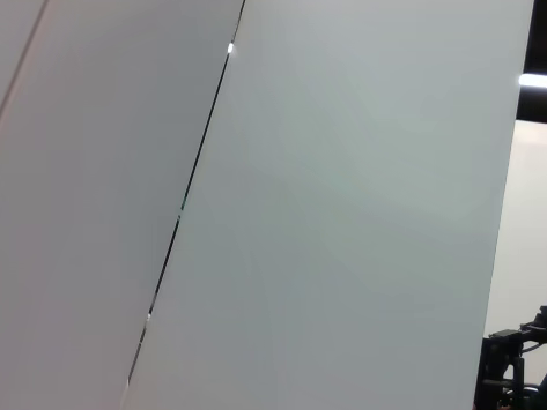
[request] From where this photo was taken, how far away is the point at (184, 304)? Reply in plain English.
[reply] It's 34.1 in away.
[request] Let me know the depth of the point at (492, 102). Reply in plain English.
[reply] I'd estimate 36.2 in.
[request] What's the straight distance from the point at (492, 102) over to the point at (292, 178)? Reply in plain English.
[reply] It comes to 11.1 in.
[request] For this image, determine the depth of the point at (346, 338). Reply in plain English.
[reply] The point at (346, 338) sits about 33.2 in away.
[request] For the log: distance between the point at (346, 338) and the point at (256, 41)? Reply in plain English.
[reply] Straight line: 16.5 in.
[request] please estimate depth for the point at (256, 41)
Reply in plain English.
[reply] 37.9 in.
